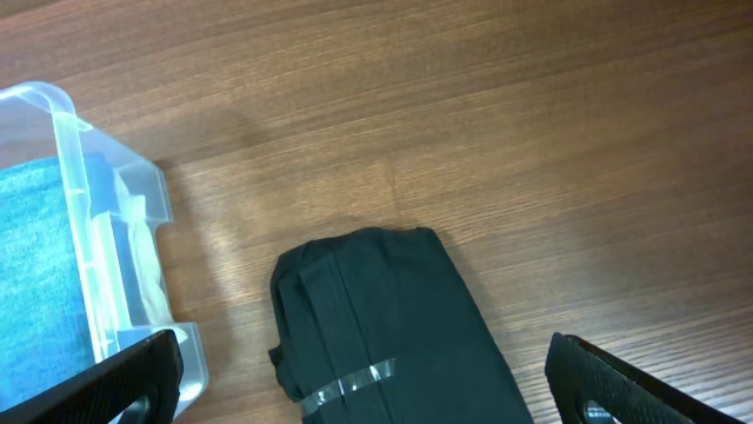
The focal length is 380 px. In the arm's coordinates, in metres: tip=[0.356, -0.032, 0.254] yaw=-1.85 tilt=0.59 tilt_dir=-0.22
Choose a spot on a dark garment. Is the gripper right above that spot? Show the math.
Dark garment: pixel (372, 300)
Where the gripper would land: (383, 296)
Gap right in the image ~ -0.009 m
Gap up in the image ~ -0.004 m
Image right, in the arm's axes = (cos(yaw), sin(yaw)) = (cos(-1.85), sin(-1.85)) = (-0.276, -0.961)
Image up, in the arm's axes = (-sin(yaw), cos(yaw)) = (0.961, -0.276)
Move = gap right * image right + gap up * image up = -0.009 * (-0.276, -0.961) + (-0.004) * (0.961, -0.276) = (-0.001, 0.010) m
Target = tip + move = (0.356, -0.032) + (-0.001, 0.010) = (0.355, -0.022) m
Length of the move = sqrt((-0.001)**2 + 0.010**2) = 0.010 m
Lined up (within 0.02 m)? 0.010 < 0.02, so yes
